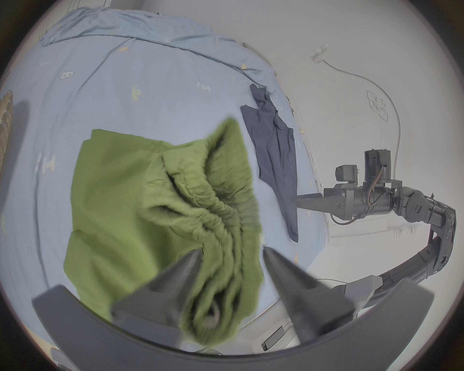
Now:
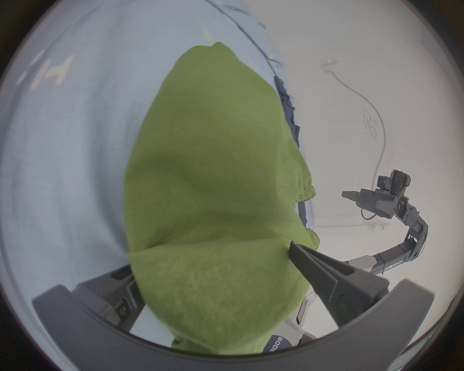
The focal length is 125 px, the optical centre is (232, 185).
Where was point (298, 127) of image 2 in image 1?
[290, 130]
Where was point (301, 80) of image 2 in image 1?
[296, 78]
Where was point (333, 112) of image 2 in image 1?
[333, 103]
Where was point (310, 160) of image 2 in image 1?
[318, 162]
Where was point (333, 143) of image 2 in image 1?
[340, 138]
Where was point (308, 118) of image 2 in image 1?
[308, 116]
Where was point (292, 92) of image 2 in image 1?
[288, 93]
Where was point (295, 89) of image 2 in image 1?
[291, 89]
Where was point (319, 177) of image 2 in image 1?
[330, 179]
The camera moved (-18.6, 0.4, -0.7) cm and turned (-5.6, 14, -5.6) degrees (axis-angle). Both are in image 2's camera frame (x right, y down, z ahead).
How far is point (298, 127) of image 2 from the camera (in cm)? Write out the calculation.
Same point in image 1: (290, 130)
Lens distortion: too large to triangulate
Depth ≈ 63.0 cm
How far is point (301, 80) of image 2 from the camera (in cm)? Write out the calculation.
Same point in image 1: (296, 78)
Lens distortion: too large to triangulate
Depth ≈ 82.1 cm
